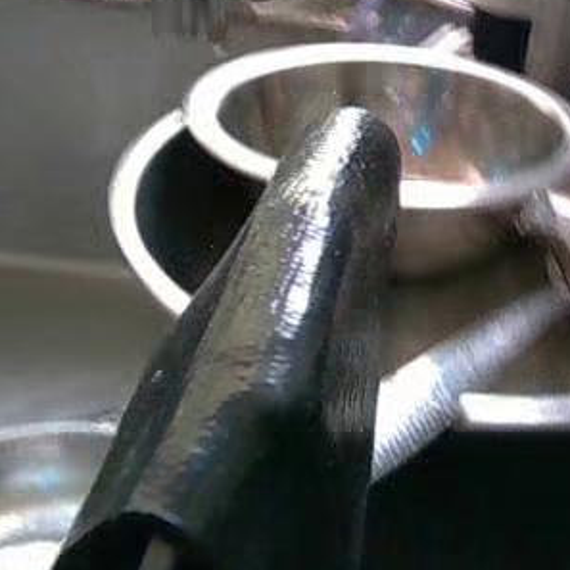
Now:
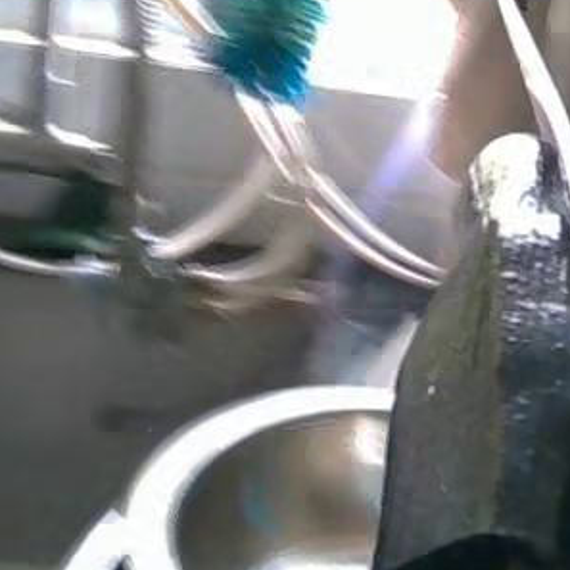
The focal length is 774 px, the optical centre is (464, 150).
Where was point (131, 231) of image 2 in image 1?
out of view
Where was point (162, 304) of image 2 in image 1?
[204, 9]
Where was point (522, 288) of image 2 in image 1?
moved
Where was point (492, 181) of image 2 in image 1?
moved
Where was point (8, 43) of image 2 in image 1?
out of view
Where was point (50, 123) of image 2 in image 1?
out of view
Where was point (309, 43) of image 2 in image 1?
out of view
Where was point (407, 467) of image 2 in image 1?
on the gripper
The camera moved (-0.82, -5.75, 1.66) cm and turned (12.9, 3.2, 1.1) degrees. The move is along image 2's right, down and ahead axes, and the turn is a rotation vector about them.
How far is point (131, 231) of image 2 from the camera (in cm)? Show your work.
Match in image 1: out of view, so can't triangulate
Estimated depth ~ 39.2 cm
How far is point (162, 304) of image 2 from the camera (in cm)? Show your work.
Match in image 1: (204, 9)
Lens distortion: small
Without the rotation = (204, 9) rotated by (-12.9, -3.2, -1.1) degrees = (158, 189)
Shift in y = 189 - 304 = -115 px
Pixels from centre = 189 - 150 = 39 px
Depth = (focal length * move down - pixels from centre * move ahead) / shift = (774 * (-5.75) - 39 * 1.66) / (-115) = (-4450.5 - 64.74) / (-115) = -4515.24 / (-115) = 39.3 cm
